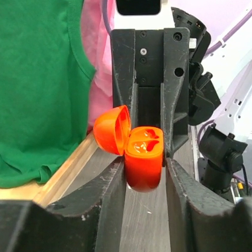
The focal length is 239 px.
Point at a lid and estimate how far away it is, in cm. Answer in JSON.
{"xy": [111, 131], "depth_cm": 12.5}
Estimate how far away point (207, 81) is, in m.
0.332
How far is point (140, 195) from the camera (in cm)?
51.5
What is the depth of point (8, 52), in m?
0.441
